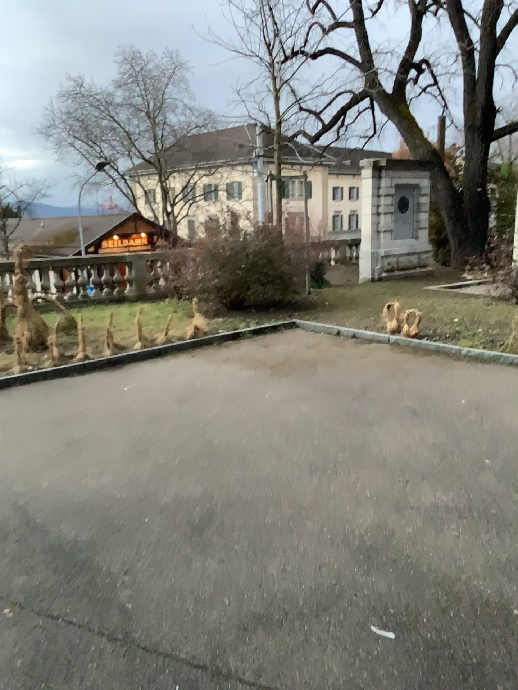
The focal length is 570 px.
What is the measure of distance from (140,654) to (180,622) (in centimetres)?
21

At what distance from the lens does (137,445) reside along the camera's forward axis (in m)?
4.05

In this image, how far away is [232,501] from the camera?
3176 millimetres

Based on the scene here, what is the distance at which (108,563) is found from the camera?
263 cm

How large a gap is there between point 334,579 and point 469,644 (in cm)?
59

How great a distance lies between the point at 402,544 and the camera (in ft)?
8.85

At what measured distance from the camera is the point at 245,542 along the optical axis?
2.77m

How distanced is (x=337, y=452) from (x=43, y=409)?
260 centimetres

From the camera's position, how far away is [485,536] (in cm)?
273

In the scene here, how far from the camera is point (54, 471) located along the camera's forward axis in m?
3.66

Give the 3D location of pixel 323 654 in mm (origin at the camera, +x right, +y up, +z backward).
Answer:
(233, -1124, -2031)

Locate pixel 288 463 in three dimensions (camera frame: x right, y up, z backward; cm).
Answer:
(20, -80, -365)

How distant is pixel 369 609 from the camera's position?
227cm

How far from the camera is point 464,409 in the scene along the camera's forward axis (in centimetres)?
446

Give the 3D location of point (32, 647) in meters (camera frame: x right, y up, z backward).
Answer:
(-0.83, -1.14, -2.12)

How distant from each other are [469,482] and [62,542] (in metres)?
2.23
